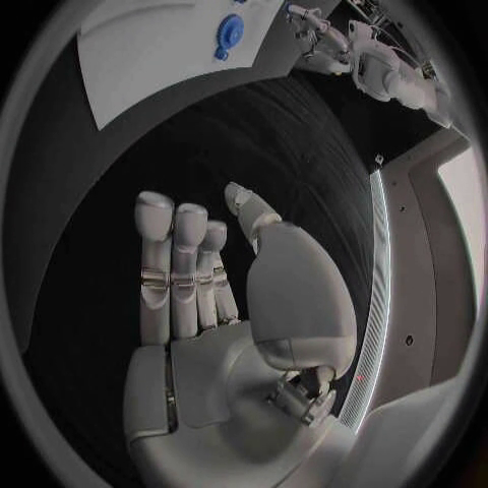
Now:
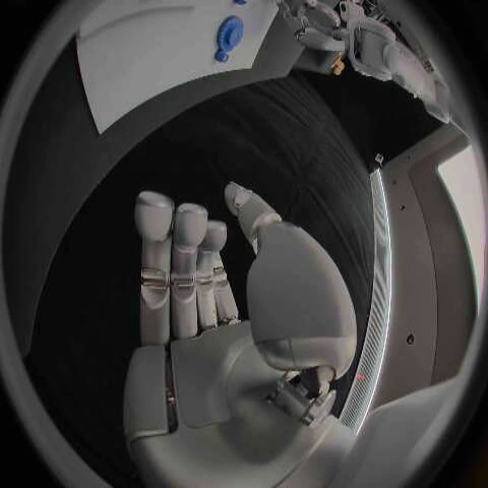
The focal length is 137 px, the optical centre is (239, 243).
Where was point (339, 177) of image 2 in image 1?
[338, 177]
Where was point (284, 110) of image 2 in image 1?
[284, 110]
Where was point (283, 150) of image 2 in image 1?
[283, 150]
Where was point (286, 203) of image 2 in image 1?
[286, 203]
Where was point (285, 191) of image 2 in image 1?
[285, 191]
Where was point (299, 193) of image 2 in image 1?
[299, 193]
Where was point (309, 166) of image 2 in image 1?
[309, 166]
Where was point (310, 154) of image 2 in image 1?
[310, 154]
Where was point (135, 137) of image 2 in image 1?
[134, 135]
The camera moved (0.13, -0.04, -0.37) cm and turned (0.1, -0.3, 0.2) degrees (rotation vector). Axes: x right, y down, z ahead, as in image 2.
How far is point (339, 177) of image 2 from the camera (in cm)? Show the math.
Match in image 1: (338, 177)
Lens distortion: too large to triangulate
Depth ≈ 123.9 cm
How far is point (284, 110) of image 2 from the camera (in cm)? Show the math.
Match in image 1: (284, 110)
Lens distortion: too large to triangulate
Depth ≈ 99.5 cm
